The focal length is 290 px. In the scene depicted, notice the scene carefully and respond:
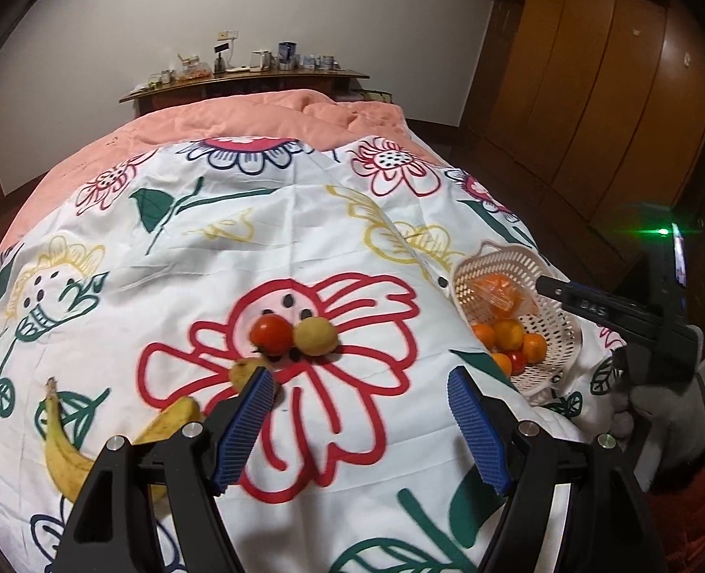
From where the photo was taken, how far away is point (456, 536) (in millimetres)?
99

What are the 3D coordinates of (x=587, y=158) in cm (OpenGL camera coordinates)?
(140.7, 78.9, -120.2)

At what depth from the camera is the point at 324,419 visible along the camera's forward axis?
15.1 cm

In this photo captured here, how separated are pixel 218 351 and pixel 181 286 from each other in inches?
2.76

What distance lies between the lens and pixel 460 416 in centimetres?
9.9

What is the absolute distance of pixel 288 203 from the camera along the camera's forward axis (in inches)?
11.07

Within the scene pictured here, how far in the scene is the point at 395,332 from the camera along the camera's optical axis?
0.646 feet

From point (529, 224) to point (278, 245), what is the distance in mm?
2072

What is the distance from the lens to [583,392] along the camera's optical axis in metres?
0.261

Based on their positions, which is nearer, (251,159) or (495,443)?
(495,443)

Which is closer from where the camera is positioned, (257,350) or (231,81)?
(257,350)

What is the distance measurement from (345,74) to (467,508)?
2.653 m

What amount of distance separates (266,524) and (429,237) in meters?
0.401

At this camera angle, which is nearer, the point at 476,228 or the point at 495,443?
the point at 495,443

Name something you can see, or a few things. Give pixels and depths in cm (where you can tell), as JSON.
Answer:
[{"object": "yellow-green fruit", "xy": [315, 336], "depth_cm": 18.4}, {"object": "banana", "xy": [73, 455]}, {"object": "flowered sheet", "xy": [314, 213], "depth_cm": 28.1}, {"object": "red tomato", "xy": [272, 334], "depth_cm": 17.8}]

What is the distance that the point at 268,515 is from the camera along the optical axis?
10.7cm

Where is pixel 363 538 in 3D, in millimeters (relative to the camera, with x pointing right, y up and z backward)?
(5, -123, -103)

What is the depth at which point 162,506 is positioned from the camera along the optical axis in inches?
3.78
